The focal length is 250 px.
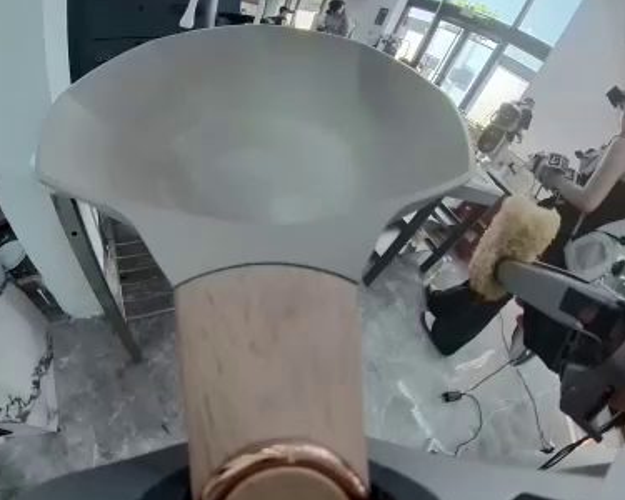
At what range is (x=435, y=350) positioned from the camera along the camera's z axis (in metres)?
1.393

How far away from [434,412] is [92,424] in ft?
5.105

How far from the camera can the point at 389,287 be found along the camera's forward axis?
1.617 m

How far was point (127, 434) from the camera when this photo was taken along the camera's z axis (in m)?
0.572

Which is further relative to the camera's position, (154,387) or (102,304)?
(154,387)

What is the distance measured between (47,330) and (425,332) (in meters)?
1.977

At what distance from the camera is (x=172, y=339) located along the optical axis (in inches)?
35.00

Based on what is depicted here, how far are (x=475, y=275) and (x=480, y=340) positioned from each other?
1926 millimetres

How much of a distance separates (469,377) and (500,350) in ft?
1.904

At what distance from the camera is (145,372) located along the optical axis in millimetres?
751

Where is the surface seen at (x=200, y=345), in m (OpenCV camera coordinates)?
(-0.028, 0.024, 0.056)

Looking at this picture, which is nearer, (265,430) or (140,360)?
(265,430)

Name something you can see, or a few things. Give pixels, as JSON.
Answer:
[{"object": "pan", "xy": [259, 154]}]

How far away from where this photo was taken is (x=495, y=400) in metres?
1.304

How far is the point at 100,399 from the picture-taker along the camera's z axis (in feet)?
2.009

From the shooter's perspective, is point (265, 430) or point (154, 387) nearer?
point (265, 430)

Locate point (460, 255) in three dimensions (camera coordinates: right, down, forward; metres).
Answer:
(1.363, 0.014, 2.201)

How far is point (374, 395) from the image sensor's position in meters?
1.045
